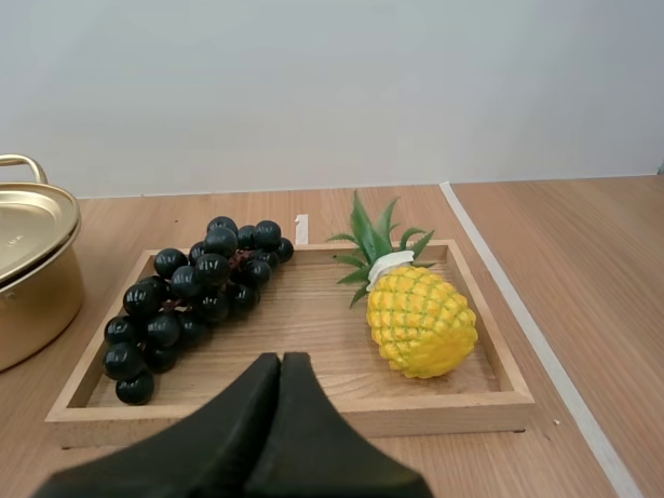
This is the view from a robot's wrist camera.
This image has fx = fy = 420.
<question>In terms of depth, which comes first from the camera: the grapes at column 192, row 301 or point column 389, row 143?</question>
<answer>the grapes at column 192, row 301</answer>
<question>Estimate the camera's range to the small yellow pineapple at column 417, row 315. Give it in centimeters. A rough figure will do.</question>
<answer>23 cm</answer>
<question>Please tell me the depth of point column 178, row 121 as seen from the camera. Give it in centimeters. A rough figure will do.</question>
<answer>44 cm</answer>
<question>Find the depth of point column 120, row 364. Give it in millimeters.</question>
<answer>223 mm</answer>
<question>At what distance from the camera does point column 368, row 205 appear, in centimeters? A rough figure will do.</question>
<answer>46 cm</answer>
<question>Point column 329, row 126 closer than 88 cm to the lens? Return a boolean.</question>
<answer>true</answer>
